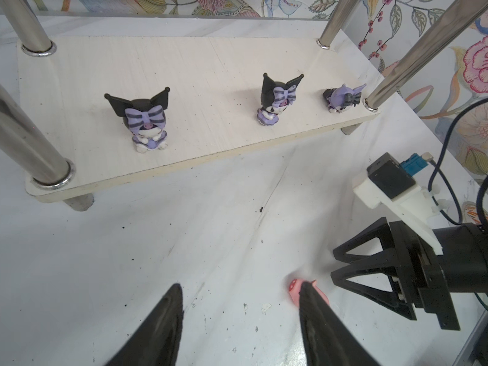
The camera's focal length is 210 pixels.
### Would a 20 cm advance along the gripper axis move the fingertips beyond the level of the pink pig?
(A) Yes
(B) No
A

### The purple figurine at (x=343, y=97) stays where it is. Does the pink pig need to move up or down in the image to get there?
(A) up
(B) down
A

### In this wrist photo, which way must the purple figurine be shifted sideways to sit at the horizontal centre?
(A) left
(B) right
A

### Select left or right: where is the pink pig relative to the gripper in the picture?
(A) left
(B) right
B

